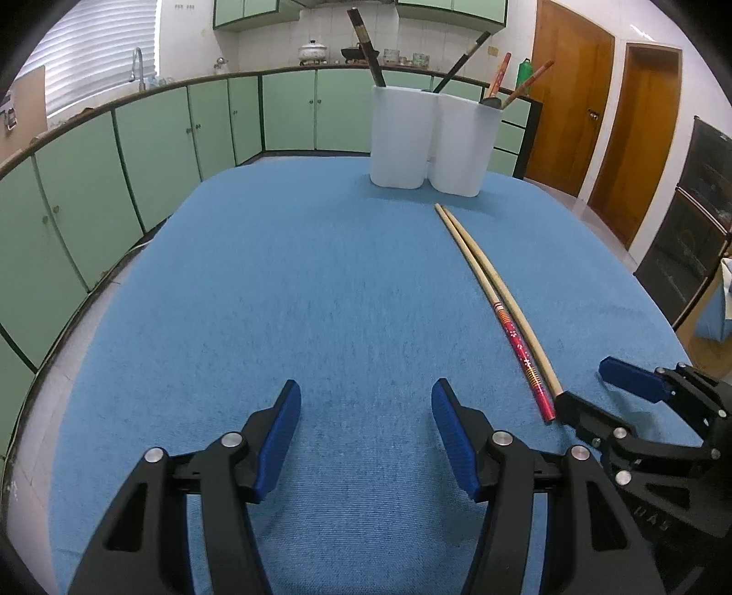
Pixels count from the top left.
the plain wooden chopstick at 503,293 depth (cm) = 18.6
the red patterned chopstick at 517,339 depth (cm) = 15.7
the spot at pixel 490,293 depth (cm) = 18.4
the blue table at 284,293 depth (cm) = 17.8
the spot at pixel 311,234 depth (cm) = 22.7
